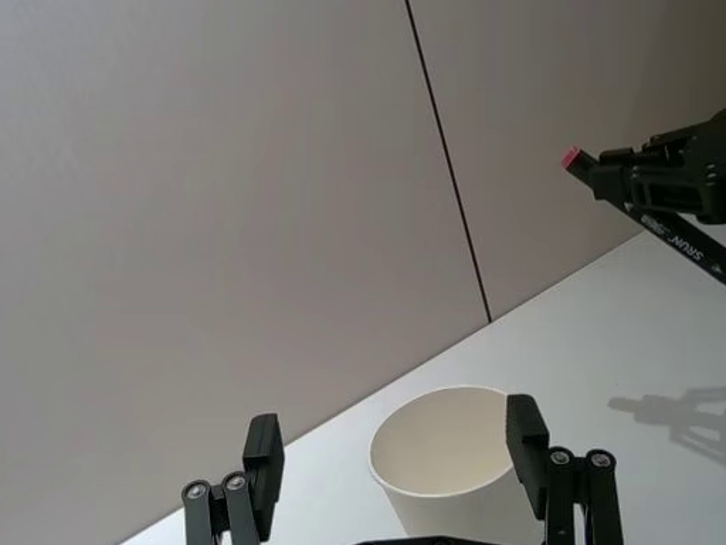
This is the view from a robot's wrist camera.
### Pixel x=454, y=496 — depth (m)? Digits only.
0.273

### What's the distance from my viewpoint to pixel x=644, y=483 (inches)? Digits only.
15.0

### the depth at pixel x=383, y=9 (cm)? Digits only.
50.7

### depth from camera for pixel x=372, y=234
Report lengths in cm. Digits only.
54.5

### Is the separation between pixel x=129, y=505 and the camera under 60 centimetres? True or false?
True

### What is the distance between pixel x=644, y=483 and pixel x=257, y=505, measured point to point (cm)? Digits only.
32.4

